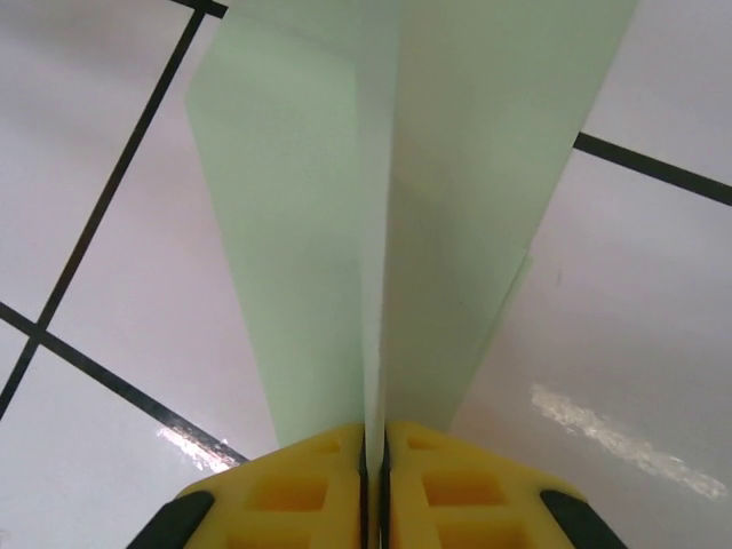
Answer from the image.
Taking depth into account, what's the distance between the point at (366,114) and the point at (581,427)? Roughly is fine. 0.08 meters.
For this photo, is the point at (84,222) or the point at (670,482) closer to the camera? The point at (670,482).
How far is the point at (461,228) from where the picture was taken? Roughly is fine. 0.10 meters.
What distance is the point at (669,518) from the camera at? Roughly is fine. 0.09 meters.
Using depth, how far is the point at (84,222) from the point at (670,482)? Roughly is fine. 0.15 meters.
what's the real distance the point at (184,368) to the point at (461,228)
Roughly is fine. 0.07 meters.
